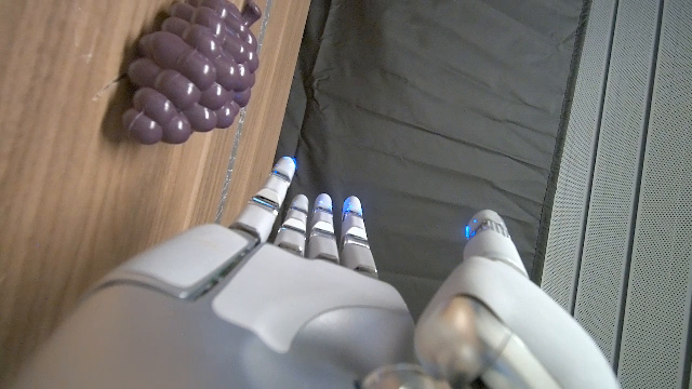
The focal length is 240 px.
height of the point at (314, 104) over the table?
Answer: roughly 6.6 cm
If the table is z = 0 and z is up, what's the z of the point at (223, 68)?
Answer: roughly 4.8 cm
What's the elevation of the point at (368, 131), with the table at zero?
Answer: roughly 21.9 cm
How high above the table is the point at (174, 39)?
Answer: roughly 2.5 cm
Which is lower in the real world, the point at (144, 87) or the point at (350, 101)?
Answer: the point at (144, 87)
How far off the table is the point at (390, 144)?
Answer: roughly 28.5 cm
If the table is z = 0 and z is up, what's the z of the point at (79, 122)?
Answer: roughly 0.0 cm
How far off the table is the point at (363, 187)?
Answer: roughly 23.7 cm
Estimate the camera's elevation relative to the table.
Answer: roughly 12.8 cm
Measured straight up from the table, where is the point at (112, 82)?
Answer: roughly 0.0 cm
